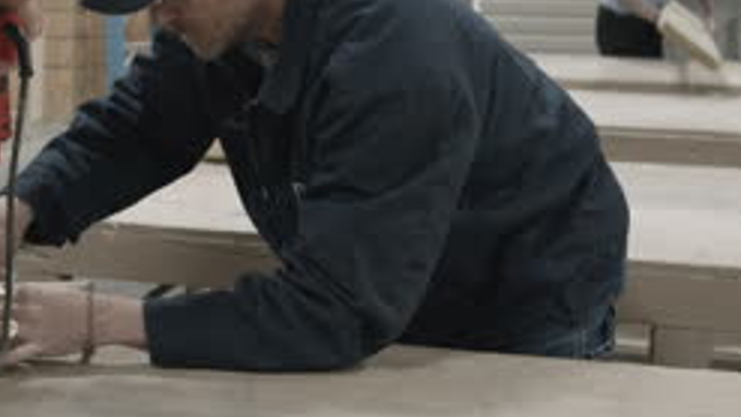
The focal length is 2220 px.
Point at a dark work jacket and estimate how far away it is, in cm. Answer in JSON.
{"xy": [361, 175], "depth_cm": 272.8}
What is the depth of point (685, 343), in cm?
317.3
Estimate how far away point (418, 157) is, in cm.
273.8
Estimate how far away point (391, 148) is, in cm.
272.6
